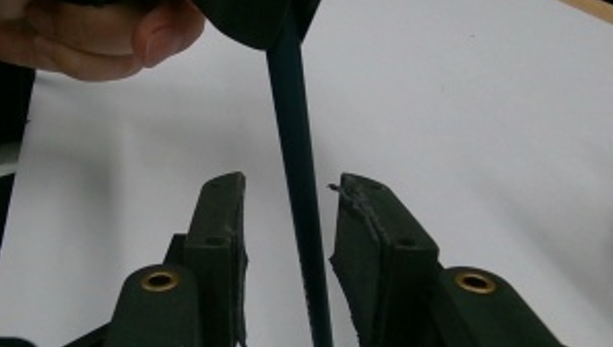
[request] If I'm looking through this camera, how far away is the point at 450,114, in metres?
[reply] about 0.308m
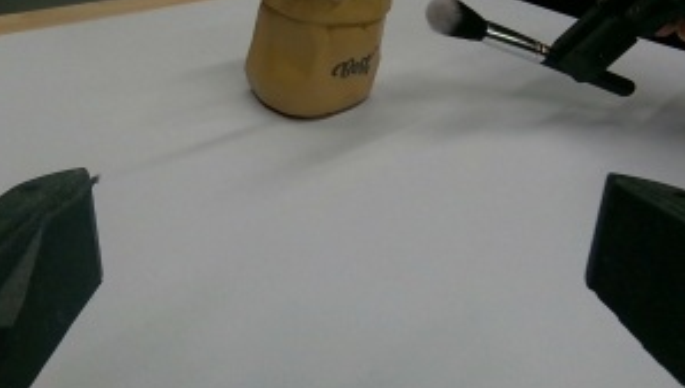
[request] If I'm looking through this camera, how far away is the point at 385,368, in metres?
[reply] about 0.176m
